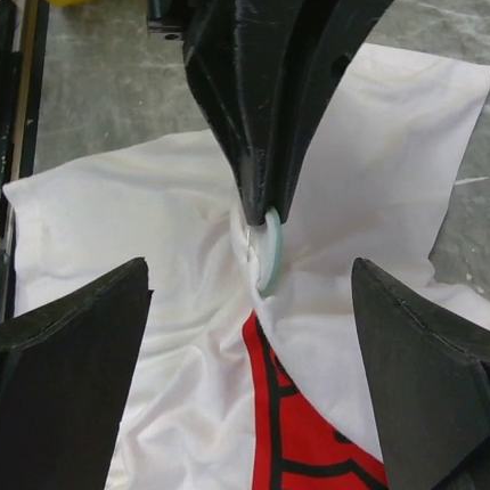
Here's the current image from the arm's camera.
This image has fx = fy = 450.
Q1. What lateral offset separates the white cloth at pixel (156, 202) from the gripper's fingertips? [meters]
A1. Left 0.088 meters

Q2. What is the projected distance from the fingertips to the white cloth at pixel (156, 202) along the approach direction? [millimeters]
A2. 170 millimeters

